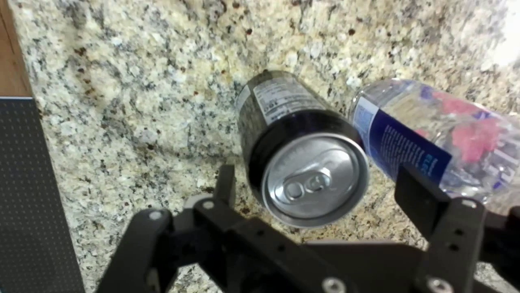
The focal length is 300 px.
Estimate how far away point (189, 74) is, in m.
0.229
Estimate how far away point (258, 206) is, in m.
0.292
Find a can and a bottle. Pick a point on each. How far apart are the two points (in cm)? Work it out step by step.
Can: pixel (306, 161), depth ≈ 13.9 cm
Bottle: pixel (425, 128), depth ≈ 17.3 cm
Difference in the image plane ≈ 7.6 cm
Depth difference = 17.3 - 13.9 = 3.4 cm
Distance = √(difference in the image plane² + depth difference²) = √(7.6² + 3.4²) = 8.3 cm
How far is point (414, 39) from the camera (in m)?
0.241
